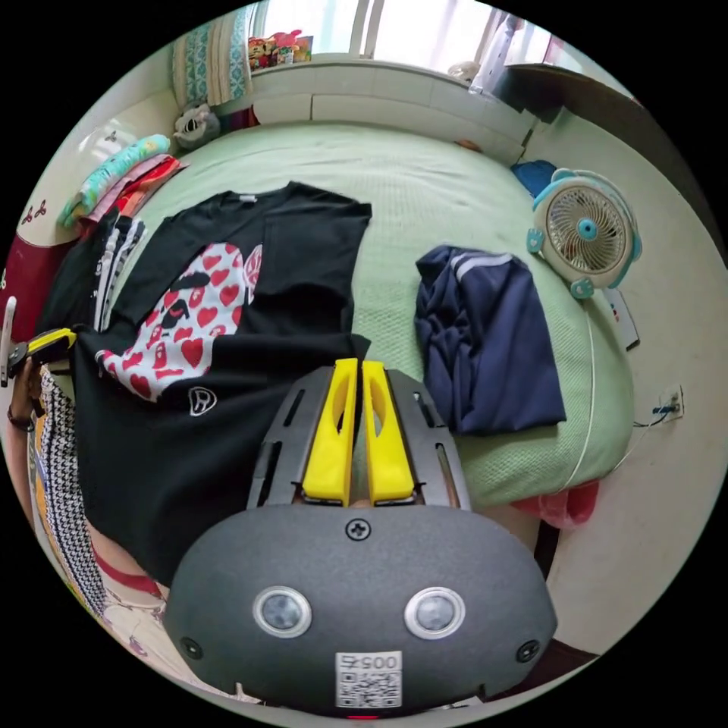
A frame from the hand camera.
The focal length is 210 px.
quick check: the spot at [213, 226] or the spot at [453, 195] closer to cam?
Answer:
spot at [213, 226]
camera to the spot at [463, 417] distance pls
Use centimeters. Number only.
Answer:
20.9
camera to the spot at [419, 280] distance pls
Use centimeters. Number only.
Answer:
29.5
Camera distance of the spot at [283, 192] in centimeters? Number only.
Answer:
34.5
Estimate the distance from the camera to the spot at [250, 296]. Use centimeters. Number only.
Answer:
26.9
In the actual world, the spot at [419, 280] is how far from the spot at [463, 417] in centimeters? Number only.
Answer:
20.5
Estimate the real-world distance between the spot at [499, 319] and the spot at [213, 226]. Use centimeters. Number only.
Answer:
55.2
